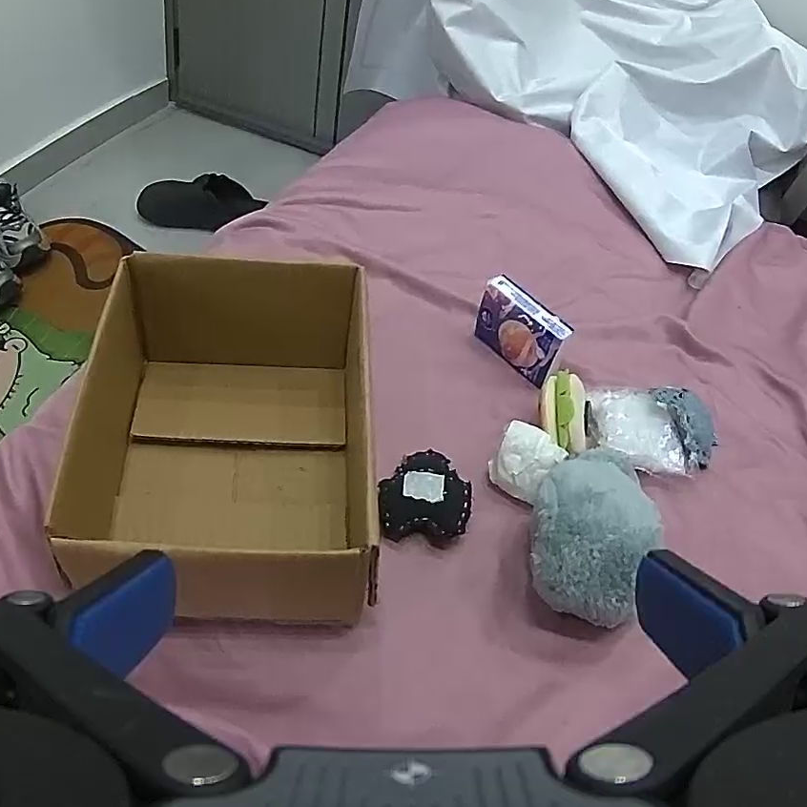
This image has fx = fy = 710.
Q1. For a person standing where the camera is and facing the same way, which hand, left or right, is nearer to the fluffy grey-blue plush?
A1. right

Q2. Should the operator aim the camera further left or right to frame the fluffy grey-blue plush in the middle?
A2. right

